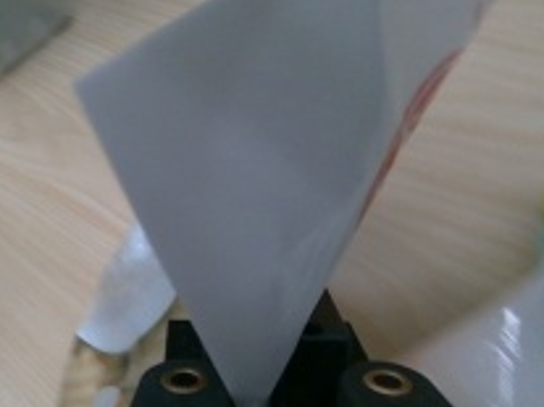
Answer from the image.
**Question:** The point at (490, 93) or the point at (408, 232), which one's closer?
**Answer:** The point at (408, 232).

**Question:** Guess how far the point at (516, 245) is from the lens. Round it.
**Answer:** Roughly 9in.

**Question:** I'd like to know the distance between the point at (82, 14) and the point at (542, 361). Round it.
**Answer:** Roughly 14in.

